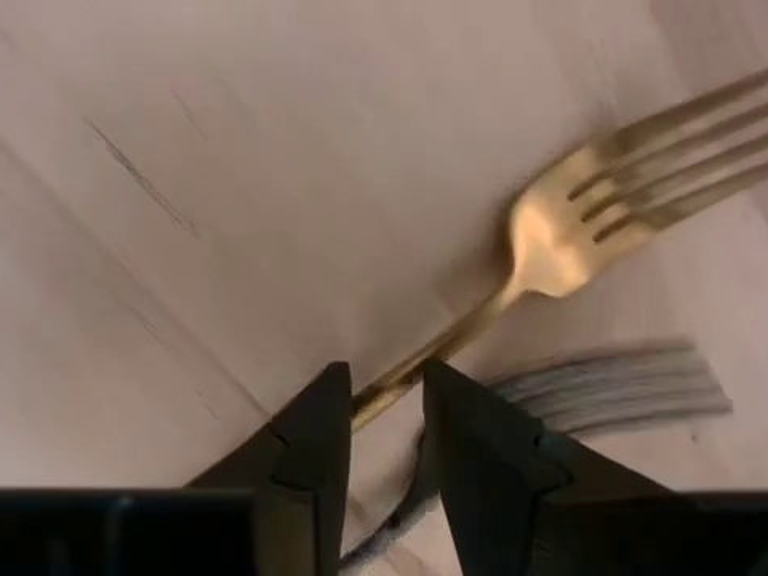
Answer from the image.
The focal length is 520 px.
1. How far to the side of the end effector does the gold fork at pixel column 589, row 208 lie? I need it in centimetres.
right by 4.1 centimetres
2. The silver fork at pixel column 605, row 389 sits on which side of the fingers, left or right?
right
3. Along the direction of approach, how far does the silver fork at pixel column 605, row 389 lie ahead of the tips? I need it in centimetres.
1.3 centimetres
